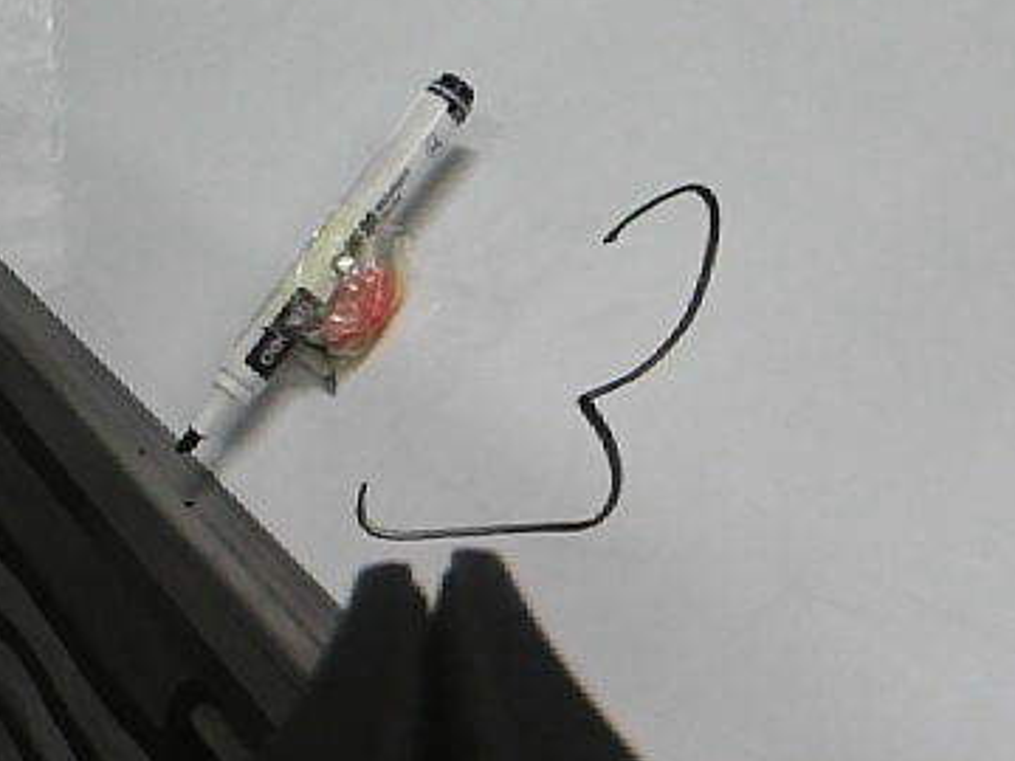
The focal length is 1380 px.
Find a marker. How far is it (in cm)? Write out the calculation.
Pixel: (367, 204)
Edges: (186, 452), (461, 80)
Size in pixels = sqrt((461 - 186)**2 + (452 - 80)**2) = 463 px
True size ~ 13.7 cm
Distance = focal length * true size / size in pixels = 1380 * 13.7 / 463 = 40.8 cm
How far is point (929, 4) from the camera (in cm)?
37.0
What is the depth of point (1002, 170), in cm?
32.9
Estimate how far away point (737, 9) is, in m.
0.41
